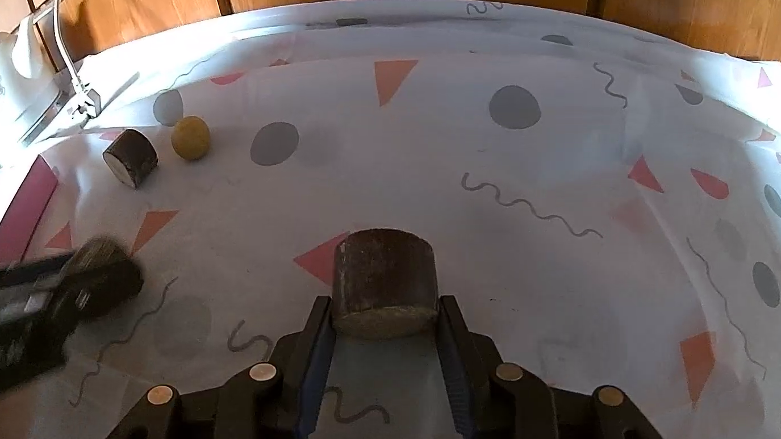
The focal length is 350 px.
**How wide is the dark cylindrical fruit chunk at pixel (384, 286), for grasping purposes, in millimeters? Just the number.**
34

**Please report the distance between the lens and the small yellow fruit. Give it in millimeters. Just the number.**
184

